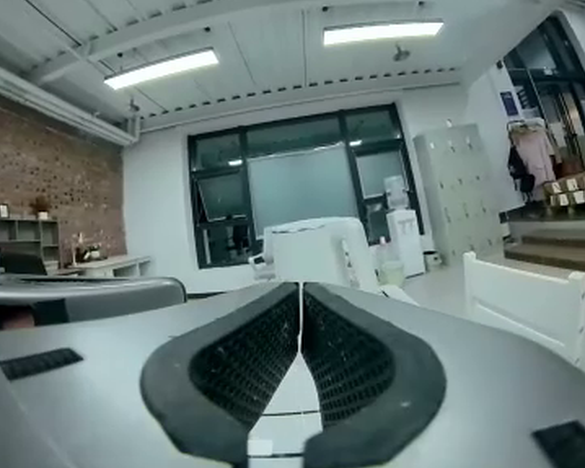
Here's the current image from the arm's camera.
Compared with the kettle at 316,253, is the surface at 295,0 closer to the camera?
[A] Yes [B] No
B
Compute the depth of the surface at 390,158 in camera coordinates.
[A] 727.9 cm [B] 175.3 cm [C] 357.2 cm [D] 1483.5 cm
C
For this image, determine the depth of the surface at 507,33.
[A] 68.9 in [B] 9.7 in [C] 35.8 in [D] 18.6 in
A
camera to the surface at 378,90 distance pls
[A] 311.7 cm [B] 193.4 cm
A
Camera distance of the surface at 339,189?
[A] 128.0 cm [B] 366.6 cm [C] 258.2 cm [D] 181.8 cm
B
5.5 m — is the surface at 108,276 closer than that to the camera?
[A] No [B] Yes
B
